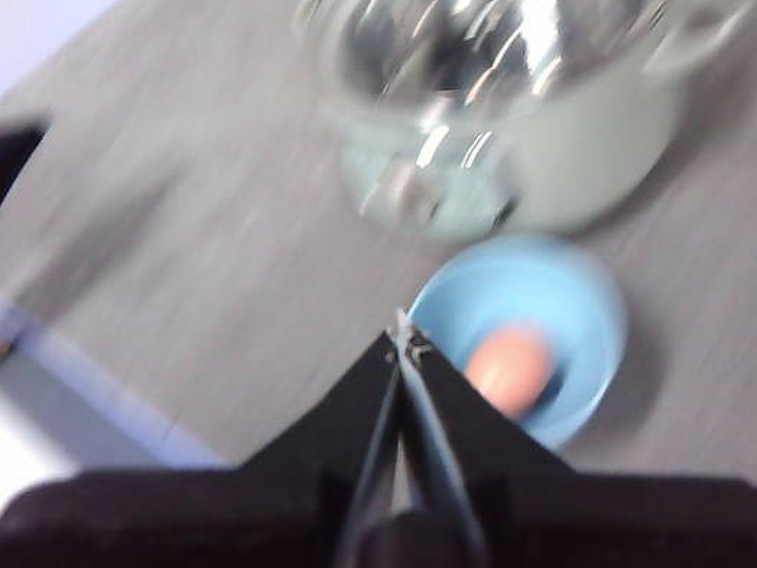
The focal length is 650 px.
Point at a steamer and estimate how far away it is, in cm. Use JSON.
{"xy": [529, 91], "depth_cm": 35.5}
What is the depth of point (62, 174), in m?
0.68
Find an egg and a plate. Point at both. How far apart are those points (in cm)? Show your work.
Egg: at (515, 367), depth ~ 36.4 cm
Plate: at (582, 305), depth ~ 37.8 cm
Difference across the image ~ 5.3 cm
Depth difference = 37.8 - 36.4 = 1.4 cm
Distance = sqrt(difference across the image**2 + depth difference**2) = sqrt(5.3**2 + 1.4**2) = 5.5 cm
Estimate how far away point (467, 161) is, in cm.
37.3
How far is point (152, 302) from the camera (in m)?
0.53
